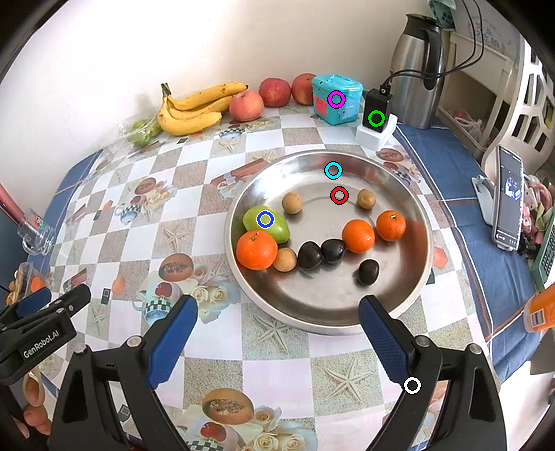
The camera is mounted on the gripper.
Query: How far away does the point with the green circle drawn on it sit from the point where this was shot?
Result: Around 10.9 in.
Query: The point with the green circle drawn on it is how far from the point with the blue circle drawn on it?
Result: Around 9.9 in.
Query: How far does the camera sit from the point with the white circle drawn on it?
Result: Around 1.7 in.
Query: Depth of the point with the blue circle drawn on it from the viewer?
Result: Around 8.9 in.
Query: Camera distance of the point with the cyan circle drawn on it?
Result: Around 11.1 in.
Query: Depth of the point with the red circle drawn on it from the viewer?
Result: Around 10.8 in.
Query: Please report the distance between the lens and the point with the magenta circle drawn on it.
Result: Around 12.1 in.
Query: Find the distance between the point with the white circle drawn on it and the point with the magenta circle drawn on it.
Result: Around 15.7 in.
